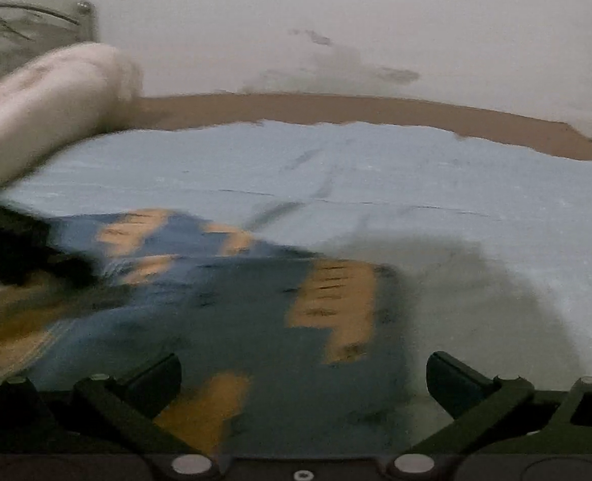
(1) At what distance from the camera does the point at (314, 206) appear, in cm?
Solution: 35.5
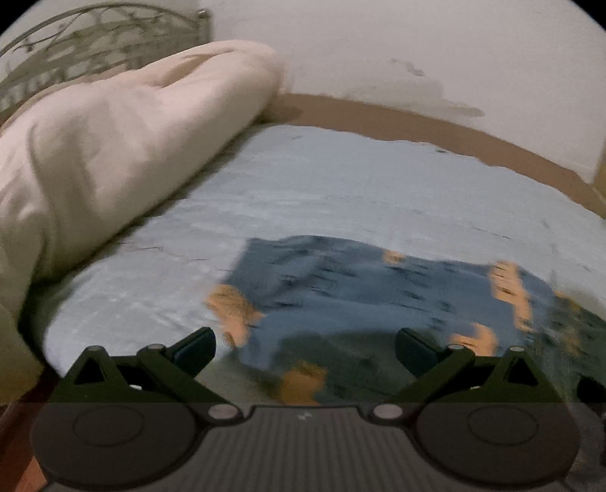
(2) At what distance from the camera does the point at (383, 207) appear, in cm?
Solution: 34.1
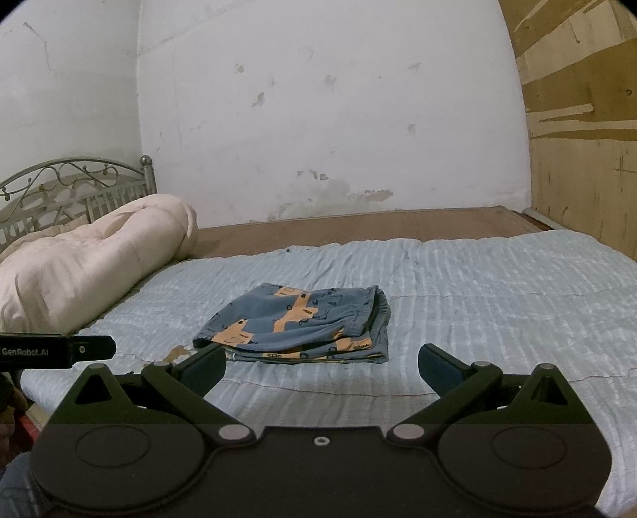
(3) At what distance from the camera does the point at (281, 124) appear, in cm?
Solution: 144.3
